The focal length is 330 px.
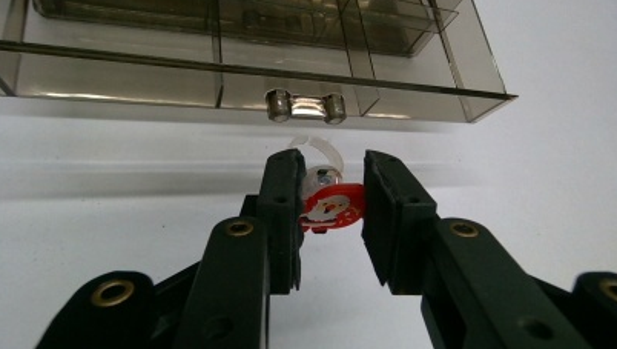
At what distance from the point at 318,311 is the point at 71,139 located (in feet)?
0.45

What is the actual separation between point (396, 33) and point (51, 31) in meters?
0.19

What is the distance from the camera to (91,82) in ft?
0.38

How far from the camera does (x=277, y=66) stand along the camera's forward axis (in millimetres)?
202

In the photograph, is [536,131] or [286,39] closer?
[286,39]

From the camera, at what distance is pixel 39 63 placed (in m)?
0.10

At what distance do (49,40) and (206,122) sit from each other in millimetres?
85

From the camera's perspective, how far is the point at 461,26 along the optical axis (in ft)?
0.64

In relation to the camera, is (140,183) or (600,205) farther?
(600,205)

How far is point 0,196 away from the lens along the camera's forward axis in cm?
13.2

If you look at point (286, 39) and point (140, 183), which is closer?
point (140, 183)

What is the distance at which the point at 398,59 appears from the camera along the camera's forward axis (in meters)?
0.23

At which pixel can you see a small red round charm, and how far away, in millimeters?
(332,208), 97 millimeters

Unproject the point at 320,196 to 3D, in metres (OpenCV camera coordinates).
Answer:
(0.003, 0.006, 0.095)

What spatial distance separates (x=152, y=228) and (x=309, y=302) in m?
0.08

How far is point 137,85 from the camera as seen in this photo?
12.1 cm

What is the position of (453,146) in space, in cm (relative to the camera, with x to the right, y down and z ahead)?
(9.9, -1.9, 22.6)

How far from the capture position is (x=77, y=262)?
13.1cm
